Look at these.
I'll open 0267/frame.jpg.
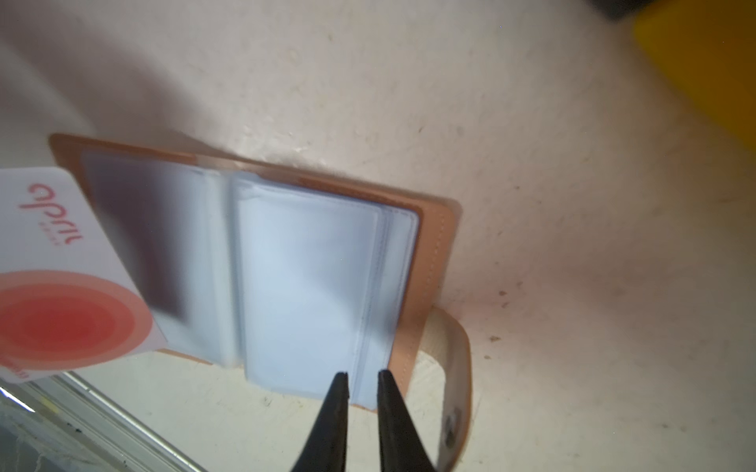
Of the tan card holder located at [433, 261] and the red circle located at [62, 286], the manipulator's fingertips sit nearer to the tan card holder.
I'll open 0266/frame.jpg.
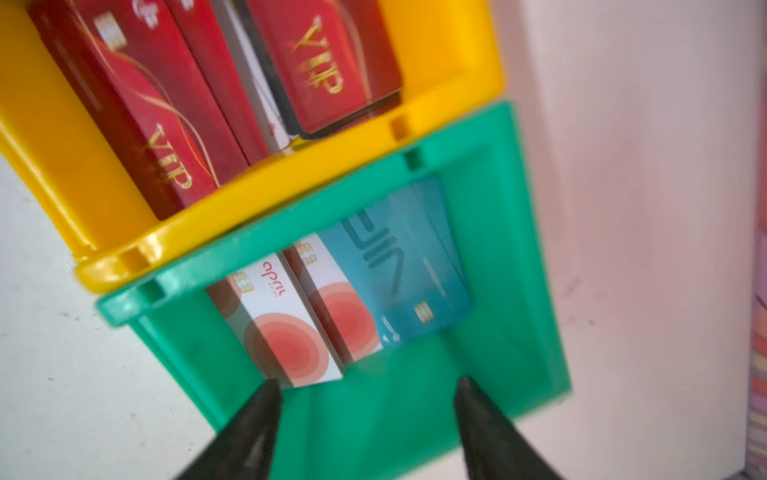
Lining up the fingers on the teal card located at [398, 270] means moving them 0.02 m to the right and 0.01 m up.
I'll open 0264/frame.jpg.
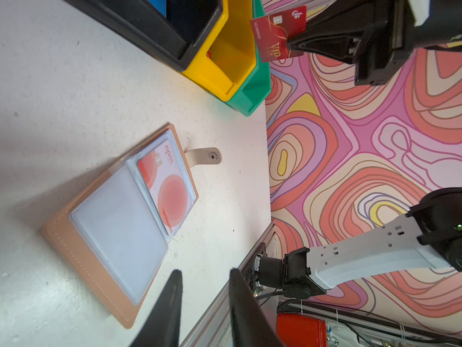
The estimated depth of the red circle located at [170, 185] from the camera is 0.21 m.
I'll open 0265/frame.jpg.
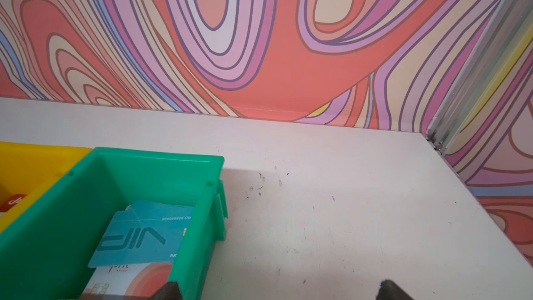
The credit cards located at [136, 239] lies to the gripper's left.
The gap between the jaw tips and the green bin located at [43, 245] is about 0.16 m.
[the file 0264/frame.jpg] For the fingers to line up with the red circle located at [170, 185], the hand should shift 0.04 m to the left.
